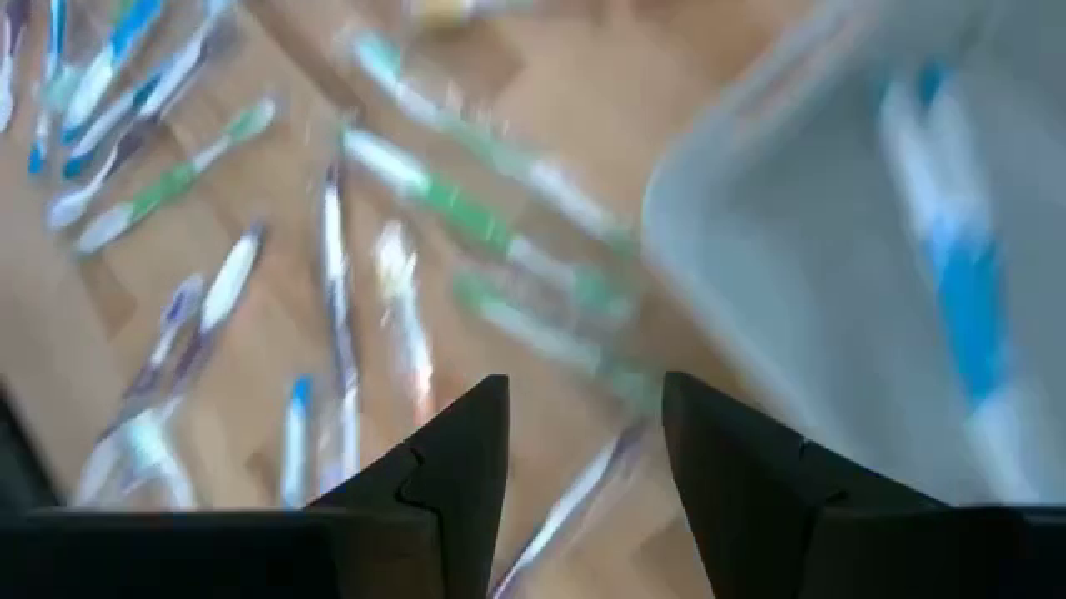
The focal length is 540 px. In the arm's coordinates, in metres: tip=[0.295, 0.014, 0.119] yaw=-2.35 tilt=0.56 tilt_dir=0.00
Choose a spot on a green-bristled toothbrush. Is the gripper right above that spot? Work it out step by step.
Green-bristled toothbrush: at (245, 127)
Where the gripper would land: (689, 351)
Error right in the picture ≈ -0.247 m
Error up in the picture ≈ 0.122 m
Picture right, in the arm's axes = (cos(yaw), sin(yaw)) = (cos(-2.35), sin(-2.35)) = (-0.703, -0.711)
Picture up, in the arm's axes = (-sin(yaw), cos(yaw)) = (0.711, -0.703)
Move = error right * picture right + error up * picture up = -0.247 * (-0.703, -0.711) + 0.122 * (0.711, -0.703) = (0.260, 0.090) m
Goal = tip + move = (0.295, 0.014) + (0.260, 0.090) = (0.555, 0.104) m
Distance to move = sqrt(0.260^2 + 0.090^2) = 0.275 m
Lined up (within 0.02 m)? 0.275 >= 0.02, so no
